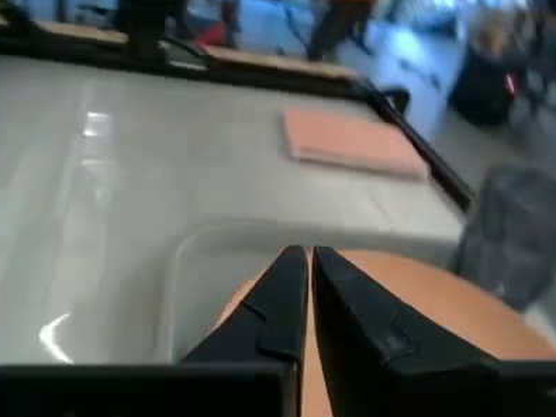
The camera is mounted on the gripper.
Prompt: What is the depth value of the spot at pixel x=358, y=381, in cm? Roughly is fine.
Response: 7

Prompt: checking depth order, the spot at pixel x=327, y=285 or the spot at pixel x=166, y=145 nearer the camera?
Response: spot at pixel x=327, y=285

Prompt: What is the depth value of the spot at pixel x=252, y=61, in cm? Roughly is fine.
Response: 78

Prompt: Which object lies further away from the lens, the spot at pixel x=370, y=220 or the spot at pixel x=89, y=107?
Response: spot at pixel x=89, y=107

